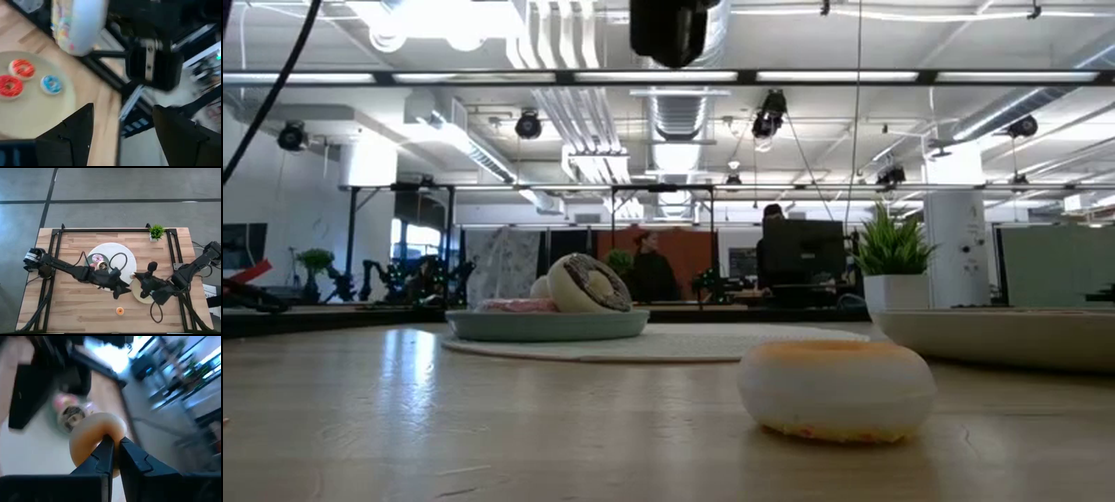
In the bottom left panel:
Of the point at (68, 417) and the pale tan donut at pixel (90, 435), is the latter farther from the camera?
No

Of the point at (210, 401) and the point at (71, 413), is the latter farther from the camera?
No

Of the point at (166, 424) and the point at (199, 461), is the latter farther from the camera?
No

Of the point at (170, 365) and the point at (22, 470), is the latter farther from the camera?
No

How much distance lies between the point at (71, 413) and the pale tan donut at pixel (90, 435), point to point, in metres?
0.30 m

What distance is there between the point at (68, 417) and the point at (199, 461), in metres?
3.31 m

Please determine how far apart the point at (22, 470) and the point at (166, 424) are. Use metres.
3.53 m

